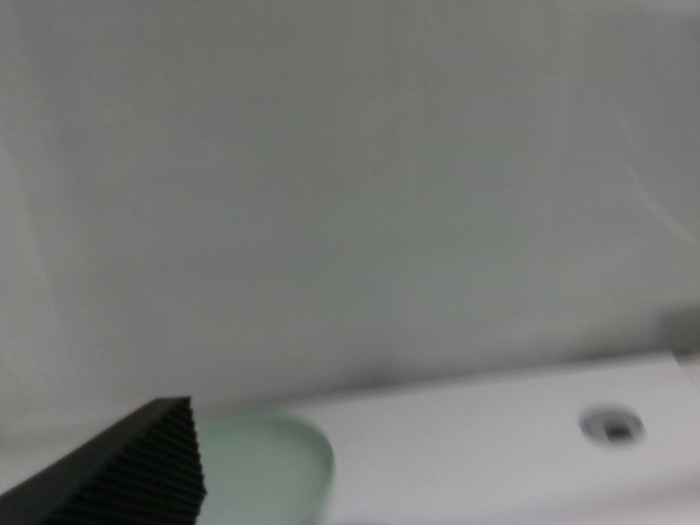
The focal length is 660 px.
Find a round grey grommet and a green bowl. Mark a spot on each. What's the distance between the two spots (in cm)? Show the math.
Round grey grommet: at (613, 425), depth ≈ 60.3 cm
Green bowl: at (266, 452), depth ≈ 60.7 cm
Offset across the image ≈ 31.8 cm
Depth offset = 60.7 − 60.3 = 0.4 cm
Total distance = √(offset across the image² + depth offset²) = √(31.8² + 0.4²) = 31.8 cm
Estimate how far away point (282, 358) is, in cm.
66.6
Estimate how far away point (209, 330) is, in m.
0.643
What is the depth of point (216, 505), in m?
0.550
